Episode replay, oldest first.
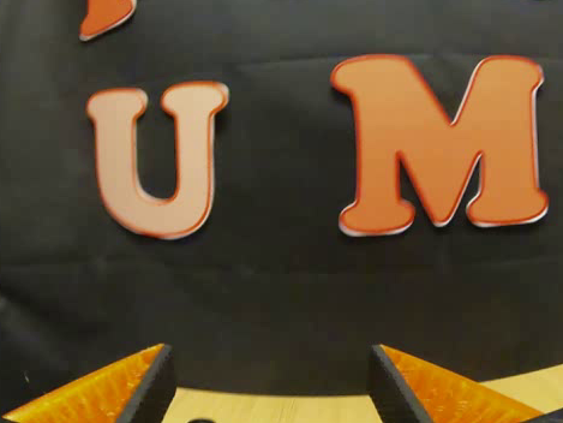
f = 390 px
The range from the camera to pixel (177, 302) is 744 mm.
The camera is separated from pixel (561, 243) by 610 mm.
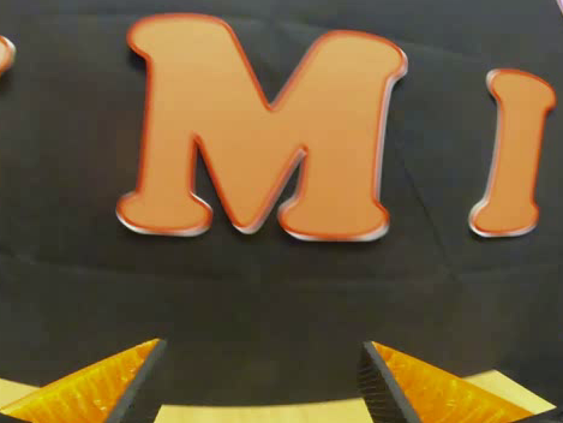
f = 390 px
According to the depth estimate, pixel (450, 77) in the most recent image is 494 mm from the camera.
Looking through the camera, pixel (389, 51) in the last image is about 456 mm away.
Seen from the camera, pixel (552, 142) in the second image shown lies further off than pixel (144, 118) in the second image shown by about 82 mm.
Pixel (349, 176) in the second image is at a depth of 489 mm.
